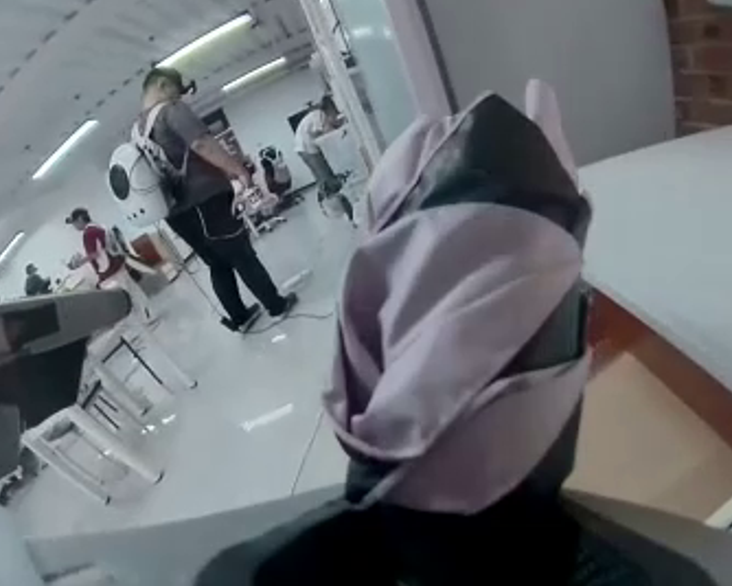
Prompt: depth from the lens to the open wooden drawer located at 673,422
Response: 240 millimeters.

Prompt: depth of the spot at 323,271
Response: 2485 millimeters.

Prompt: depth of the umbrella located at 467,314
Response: 71 millimeters.

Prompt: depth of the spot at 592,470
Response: 279 millimeters.

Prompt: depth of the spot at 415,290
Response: 79 millimeters.

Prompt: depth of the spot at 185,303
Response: 3589 millimeters.

